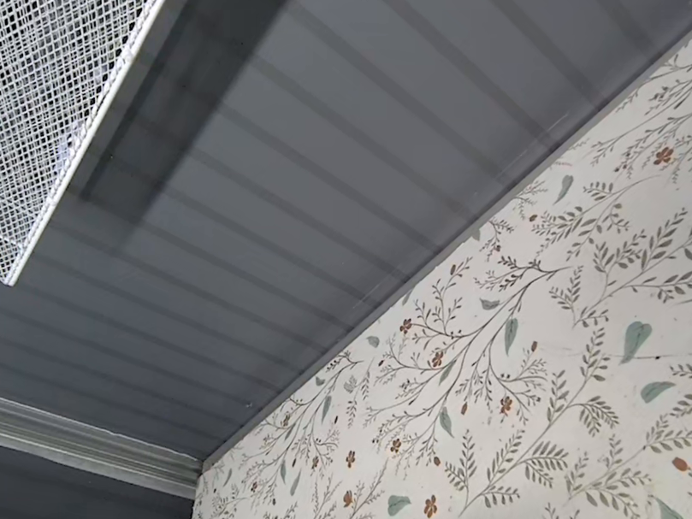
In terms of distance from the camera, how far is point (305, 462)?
680 millimetres

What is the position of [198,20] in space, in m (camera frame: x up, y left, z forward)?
(0.183, 0.119, 0.497)

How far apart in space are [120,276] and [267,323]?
0.599 feet

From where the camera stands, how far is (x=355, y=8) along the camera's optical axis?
1.601ft

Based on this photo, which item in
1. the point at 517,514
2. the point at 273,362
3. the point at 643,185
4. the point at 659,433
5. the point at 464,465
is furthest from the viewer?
the point at 273,362

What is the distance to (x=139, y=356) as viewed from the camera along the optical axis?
79.8 cm

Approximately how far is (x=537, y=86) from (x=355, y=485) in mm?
410

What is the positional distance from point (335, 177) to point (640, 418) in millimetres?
361

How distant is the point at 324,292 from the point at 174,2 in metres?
0.35

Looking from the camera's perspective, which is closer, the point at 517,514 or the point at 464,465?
the point at 517,514

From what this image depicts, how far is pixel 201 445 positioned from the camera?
0.96 metres

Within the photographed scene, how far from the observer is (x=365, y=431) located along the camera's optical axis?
609mm

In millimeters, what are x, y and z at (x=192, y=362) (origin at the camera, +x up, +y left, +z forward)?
(-135, 210, 808)

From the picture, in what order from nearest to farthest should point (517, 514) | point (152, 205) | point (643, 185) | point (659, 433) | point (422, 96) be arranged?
point (659, 433), point (517, 514), point (643, 185), point (422, 96), point (152, 205)

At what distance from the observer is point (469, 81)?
53.1 cm

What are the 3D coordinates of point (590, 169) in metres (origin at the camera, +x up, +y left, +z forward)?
(0.073, -0.216, 0.496)

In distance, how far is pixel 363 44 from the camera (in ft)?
1.67

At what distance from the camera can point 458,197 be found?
0.62 m

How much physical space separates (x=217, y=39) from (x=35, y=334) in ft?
1.54

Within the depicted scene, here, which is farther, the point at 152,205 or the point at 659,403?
the point at 152,205

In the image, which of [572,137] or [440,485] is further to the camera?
[572,137]

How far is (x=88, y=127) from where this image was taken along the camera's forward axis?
41.2 cm

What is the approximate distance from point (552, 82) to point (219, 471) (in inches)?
27.04
